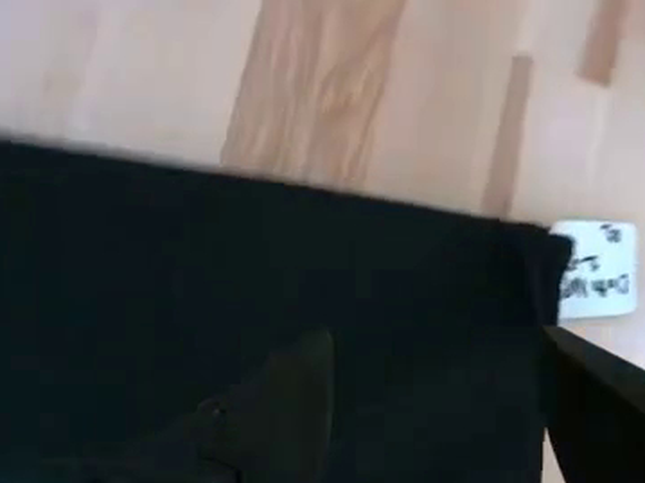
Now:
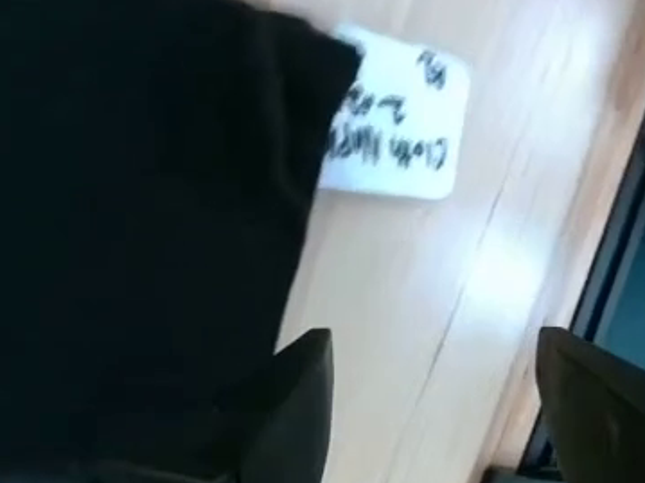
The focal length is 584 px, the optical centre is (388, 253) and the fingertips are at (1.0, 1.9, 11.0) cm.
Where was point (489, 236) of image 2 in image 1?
out of view
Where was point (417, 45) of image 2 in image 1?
[601, 221]
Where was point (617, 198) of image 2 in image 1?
out of view
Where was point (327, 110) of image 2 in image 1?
[554, 272]
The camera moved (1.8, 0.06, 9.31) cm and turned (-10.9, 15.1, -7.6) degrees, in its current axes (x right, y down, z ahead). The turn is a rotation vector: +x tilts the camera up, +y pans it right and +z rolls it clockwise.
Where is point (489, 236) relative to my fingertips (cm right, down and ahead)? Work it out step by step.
Same point in image 1: out of view, so can't triangulate
Depth by eye ~ 17.1 cm
Right of the camera = (x - centre x) * depth / focal length = (489 - 388) * 17.1 / 584 = 3.0 cm
Down from the camera = (y - centre y) * depth / focal length = (236 - 253) * 17.1 / 584 = -0.5 cm
Offset = (right, down, depth) - fingertips = (3.0, -0.5, 17.1) - (1.0, 1.9, 11.0) = (2.0, -2.4, 6.1) cm
Would closing now pinch that exact spot? no
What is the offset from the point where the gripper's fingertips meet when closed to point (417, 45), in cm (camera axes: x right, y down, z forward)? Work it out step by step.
Same point in image 1: (601, 221)
Lens distortion: small
With the camera's turn undone = (601, 221) rotated by (10.9, -15.1, 7.6) degrees = (451, 130)
Parallax in y = 130 - 45 = 85 px
Pixels from centre = 130 - 253 = -123 px
Depth = (focal length * move down - pixels from centre * move ahead) / parallax = (584 * 0.06 - (-123) * 9.31) / 85 = (35.04 - (-1145.13)) / 85 = 1180.17 / 85 = 13.9 cm
Right of the camera = (x - centre x) * depth / focal length = (417 - 388) * 13.9 / 584 = 0.7 cm
Down from the camera = (y - centre y) * depth / focal length = (45 - 253) * 13.9 / 584 = -5.0 cm
Offset = (right, down, depth) - fingertips = (0.7, -5.0, 13.9) - (1.0, 1.9, 11.0) = (-0.3, -6.9, 2.9) cm
Would closing now pinch that exact spot? no
